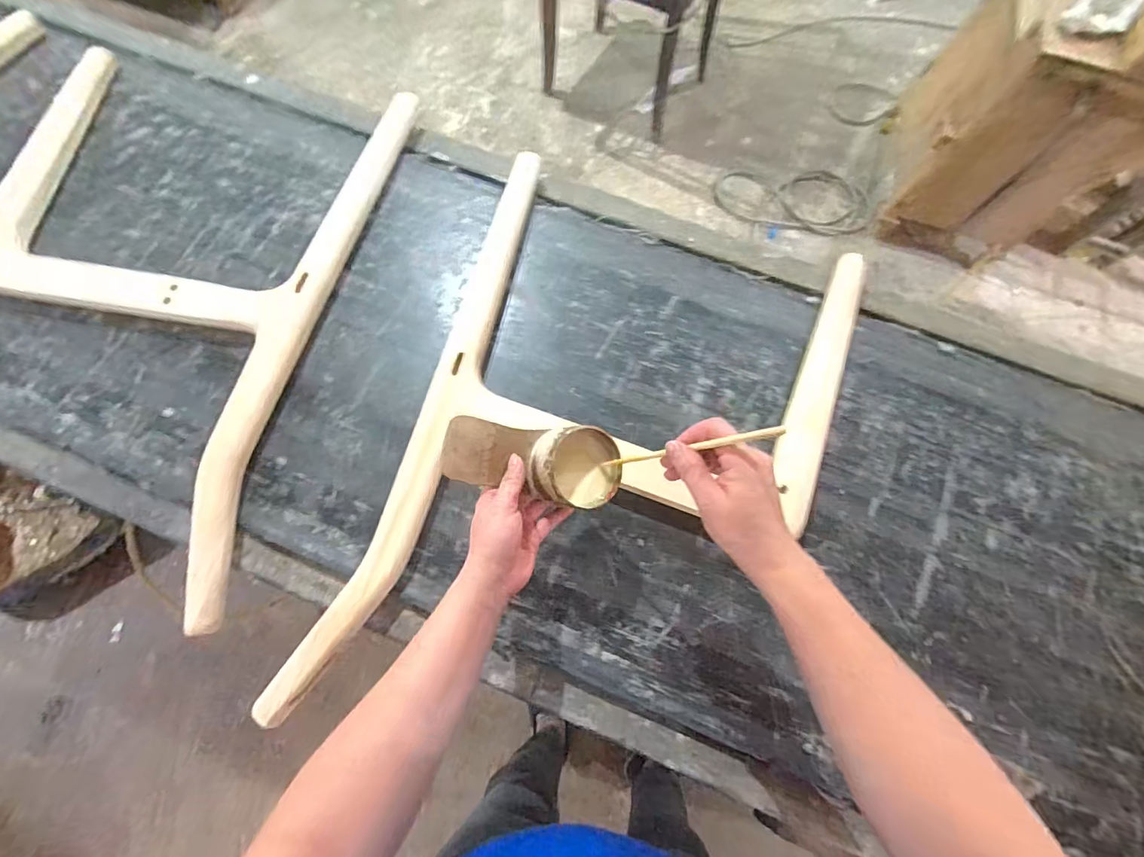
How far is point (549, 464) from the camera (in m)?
0.448
